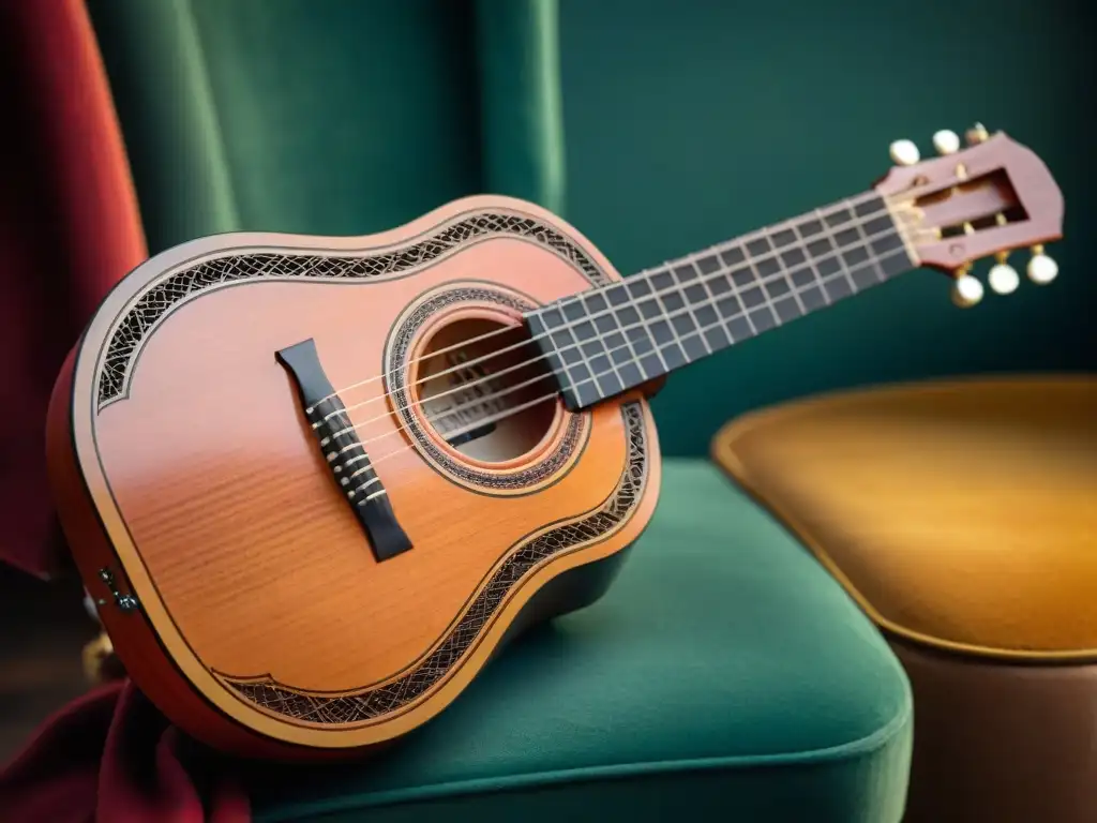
> Distance from camera to the headstock at (974,208): does it exceed 200 centimeters?
A) No
B) Yes
A
> Where along the depth axis is the wooden stringed instrument at (431,436), counting from the camera?
A) 57.1 centimeters
B) 37.7 centimeters
C) 130.9 centimeters
D) 86.5 centimeters
D
> Please tell me the depth of the fretboard at (717,298) as seen from the camera.
A) 65.8 centimeters
B) 94.8 centimeters
B
> Is the camera more than 40 centimeters away from the spot at (66,477)?
A) No
B) Yes
B
